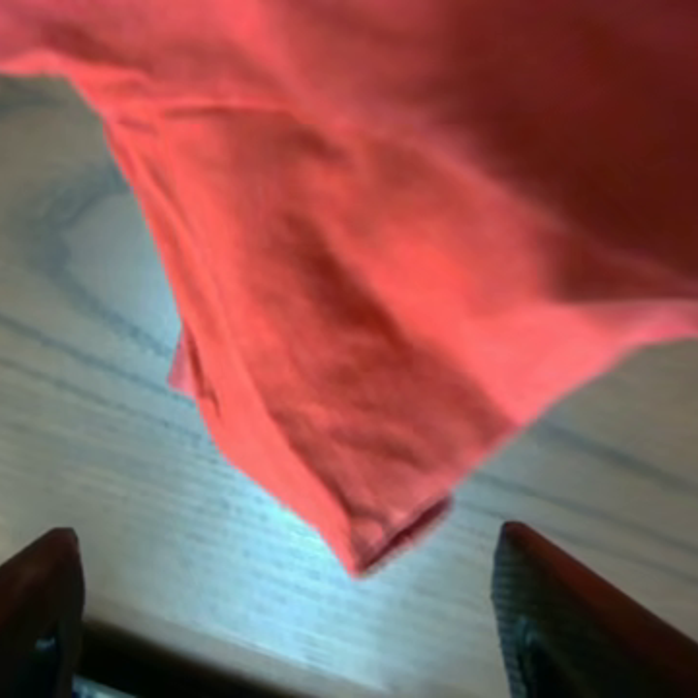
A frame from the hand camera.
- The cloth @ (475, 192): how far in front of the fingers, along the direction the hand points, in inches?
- 3.1 in along the approach axis.
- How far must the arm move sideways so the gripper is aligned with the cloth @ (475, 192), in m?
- That's 0.045 m to the right.
